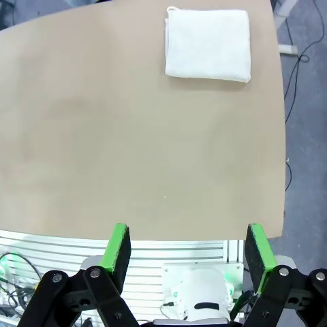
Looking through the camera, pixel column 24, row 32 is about 22.1in away.
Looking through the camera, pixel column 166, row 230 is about 21.4in away.
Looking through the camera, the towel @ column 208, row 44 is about 19.4in away.
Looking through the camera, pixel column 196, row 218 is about 21.1in away.
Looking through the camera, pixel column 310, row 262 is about 53.8in away.
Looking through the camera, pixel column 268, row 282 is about 3.3in away.
